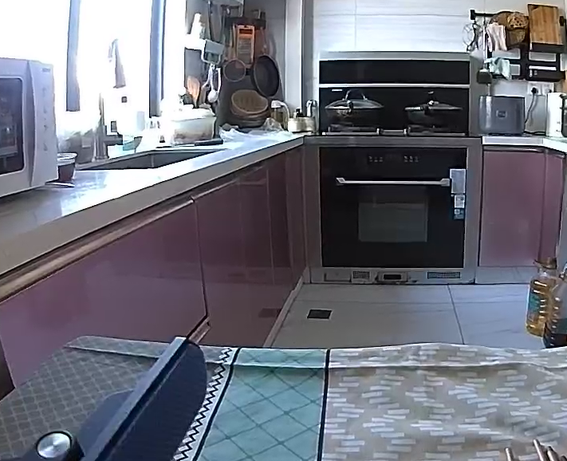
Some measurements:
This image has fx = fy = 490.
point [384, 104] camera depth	2.58 metres
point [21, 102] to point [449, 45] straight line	2.55 metres
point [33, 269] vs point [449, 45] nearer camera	Point [33, 269]
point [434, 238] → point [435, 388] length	2.20 metres
